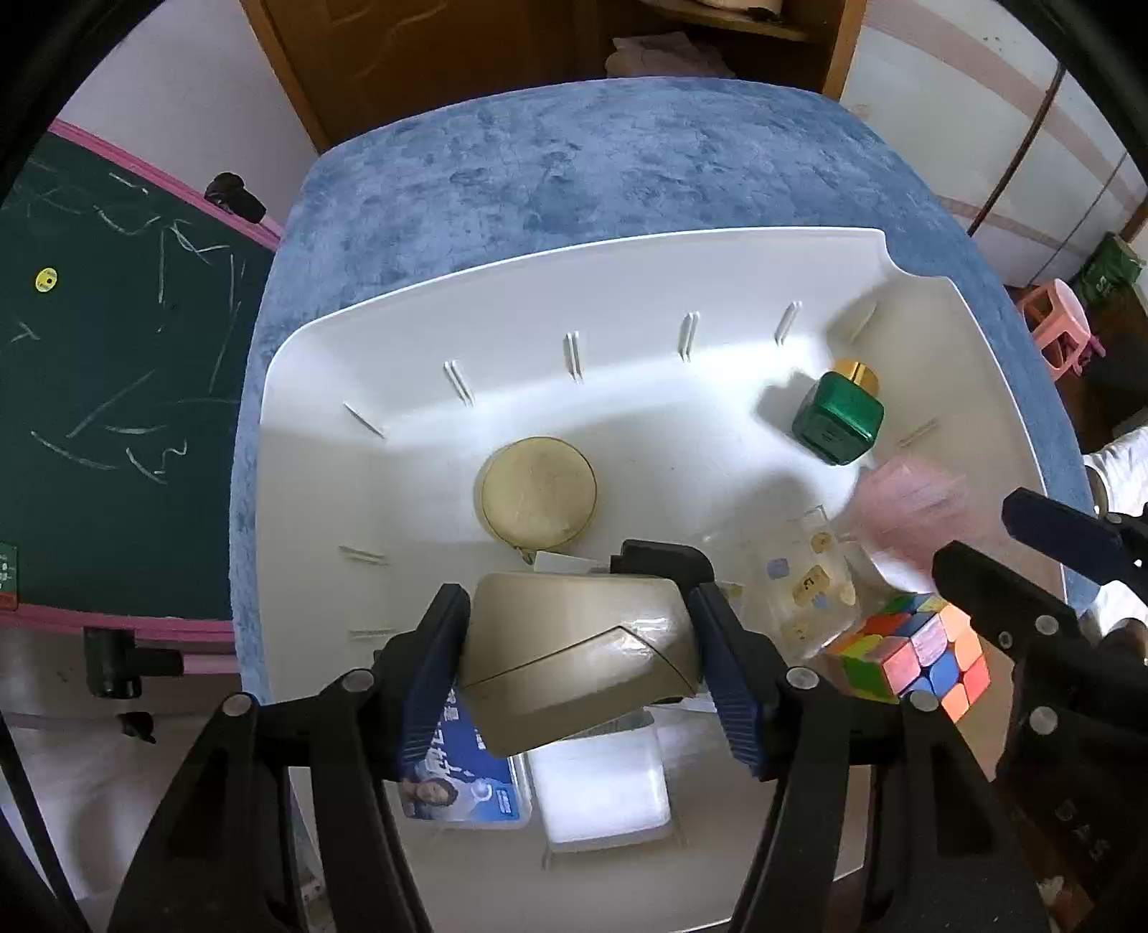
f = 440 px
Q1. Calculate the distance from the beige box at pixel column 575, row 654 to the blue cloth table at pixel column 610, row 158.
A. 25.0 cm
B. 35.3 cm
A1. B

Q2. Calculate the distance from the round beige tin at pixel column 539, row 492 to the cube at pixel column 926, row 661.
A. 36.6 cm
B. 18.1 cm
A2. B

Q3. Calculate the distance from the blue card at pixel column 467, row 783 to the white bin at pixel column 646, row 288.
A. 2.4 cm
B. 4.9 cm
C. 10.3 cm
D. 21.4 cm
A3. D

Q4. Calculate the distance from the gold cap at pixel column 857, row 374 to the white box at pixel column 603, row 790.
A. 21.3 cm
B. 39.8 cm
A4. A

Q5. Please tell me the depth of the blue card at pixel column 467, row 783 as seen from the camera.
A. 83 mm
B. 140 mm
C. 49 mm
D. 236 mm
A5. B

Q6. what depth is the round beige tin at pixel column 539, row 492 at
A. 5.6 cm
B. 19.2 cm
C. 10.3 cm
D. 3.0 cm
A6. B

